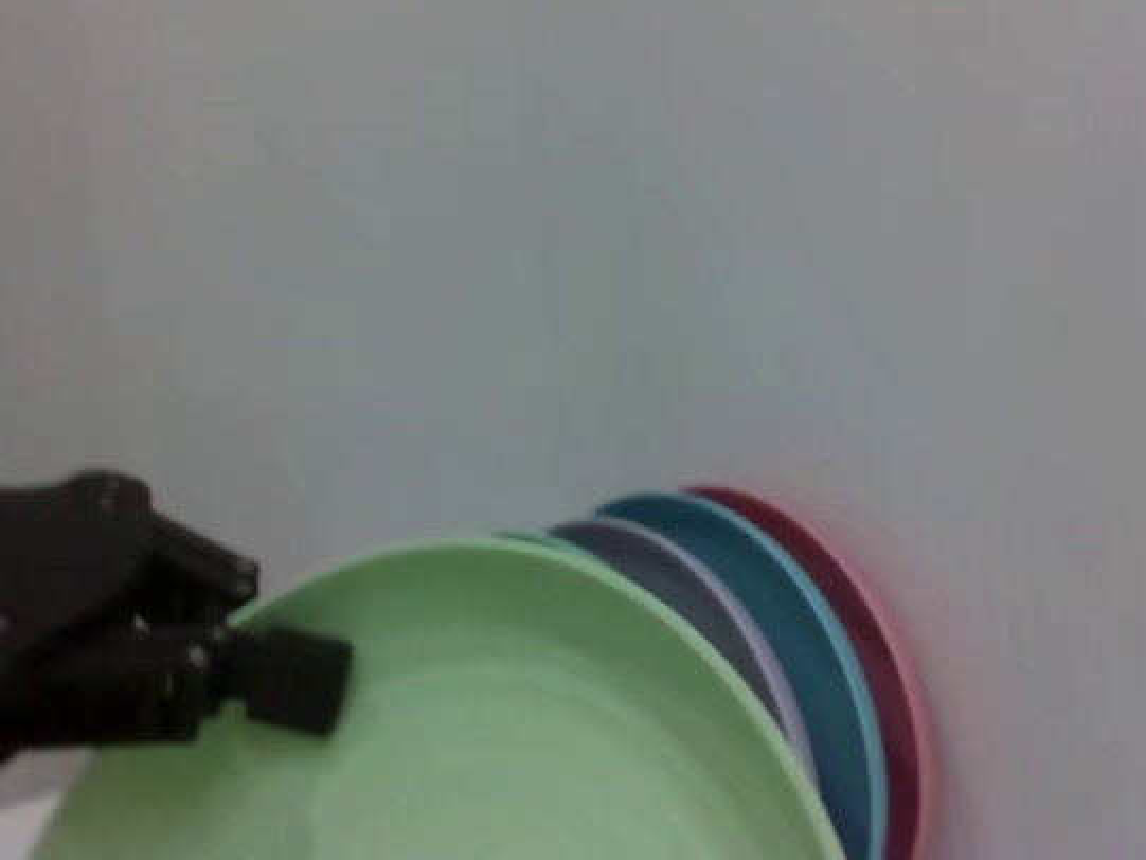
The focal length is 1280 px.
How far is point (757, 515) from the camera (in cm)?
51.3
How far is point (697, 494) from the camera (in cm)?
53.6
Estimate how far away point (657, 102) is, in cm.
53.9
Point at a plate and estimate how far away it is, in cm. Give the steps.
Location: (810, 642)
Edge pixels: (667, 494), (887, 798)
Apparent size = √((887 − 667)² + (798 − 494)²) = 375 px
Actual size ≈ 13.4 cm
Depth = focal length × actual size ÷ apparent size = 1280 × 13.4 ÷ 375 = 45.7 cm
